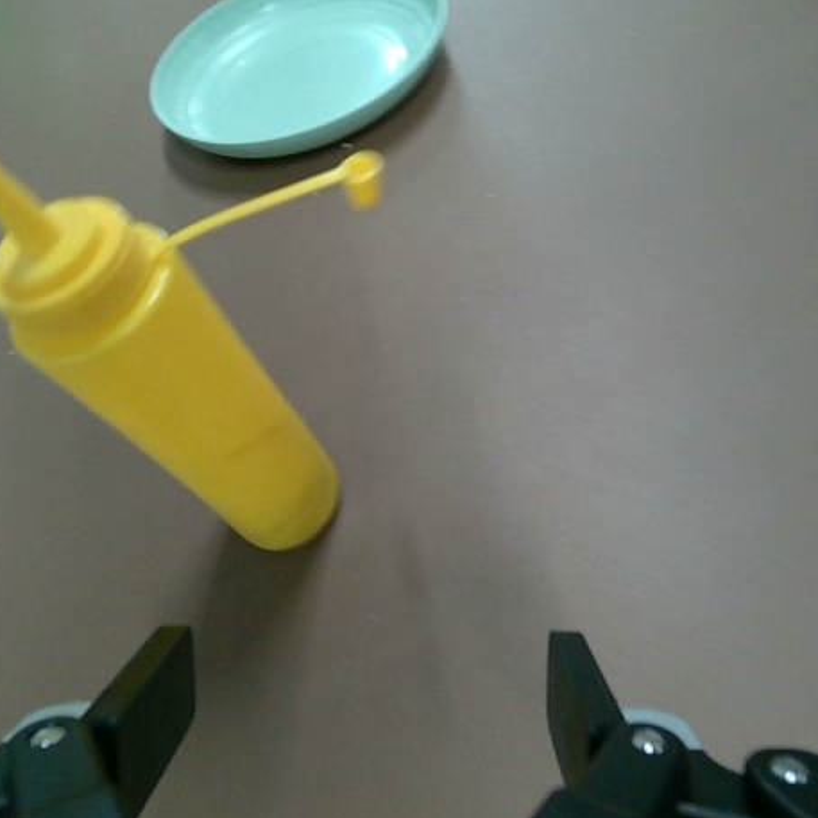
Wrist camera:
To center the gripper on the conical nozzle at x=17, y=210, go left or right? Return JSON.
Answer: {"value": "left"}
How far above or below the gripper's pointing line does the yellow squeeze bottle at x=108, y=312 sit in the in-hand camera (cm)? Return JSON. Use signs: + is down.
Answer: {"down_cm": -8.0}
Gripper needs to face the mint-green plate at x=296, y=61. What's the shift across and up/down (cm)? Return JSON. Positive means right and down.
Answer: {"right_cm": -7.1, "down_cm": -25.2}
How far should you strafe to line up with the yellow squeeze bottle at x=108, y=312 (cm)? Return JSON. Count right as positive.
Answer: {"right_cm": -6.3}
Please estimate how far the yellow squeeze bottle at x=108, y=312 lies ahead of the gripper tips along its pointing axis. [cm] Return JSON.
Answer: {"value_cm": 1.0}
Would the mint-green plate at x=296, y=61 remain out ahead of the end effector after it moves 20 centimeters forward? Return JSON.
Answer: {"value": true}
